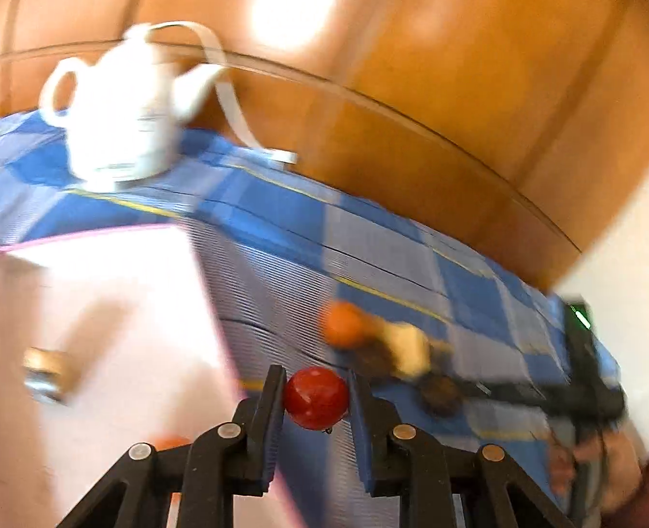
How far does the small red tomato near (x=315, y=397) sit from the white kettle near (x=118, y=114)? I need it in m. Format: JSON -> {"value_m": 0.318}
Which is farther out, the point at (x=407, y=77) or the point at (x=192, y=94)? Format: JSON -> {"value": "point at (x=407, y=77)"}
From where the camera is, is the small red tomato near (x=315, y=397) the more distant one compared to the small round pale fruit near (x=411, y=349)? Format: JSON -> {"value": false}
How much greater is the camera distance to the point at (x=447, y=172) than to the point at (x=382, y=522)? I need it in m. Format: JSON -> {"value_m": 0.345}
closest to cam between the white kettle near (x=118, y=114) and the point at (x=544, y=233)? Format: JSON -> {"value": "white kettle near (x=118, y=114)"}
